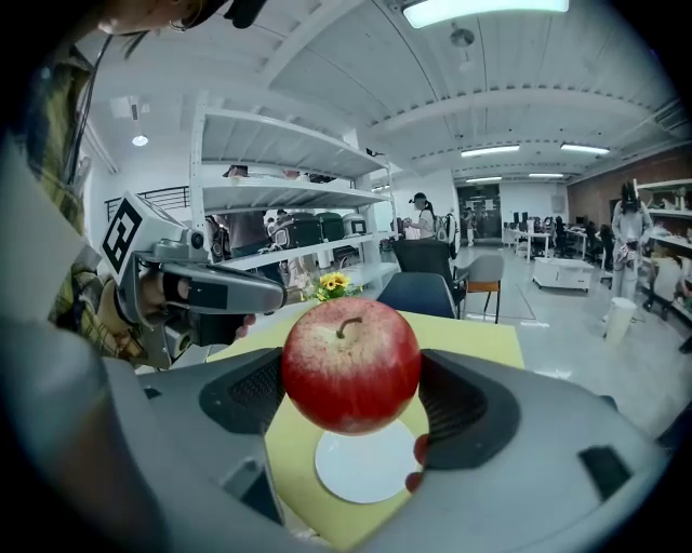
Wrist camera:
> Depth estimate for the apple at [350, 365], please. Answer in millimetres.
57 millimetres.
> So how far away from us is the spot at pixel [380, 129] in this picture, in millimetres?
2255 millimetres.
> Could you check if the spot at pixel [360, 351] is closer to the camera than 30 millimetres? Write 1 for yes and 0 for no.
0
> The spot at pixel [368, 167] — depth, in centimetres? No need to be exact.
183 centimetres.
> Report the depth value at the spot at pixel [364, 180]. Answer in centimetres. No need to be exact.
223 centimetres.
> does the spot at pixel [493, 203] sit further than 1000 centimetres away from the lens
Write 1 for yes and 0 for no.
0
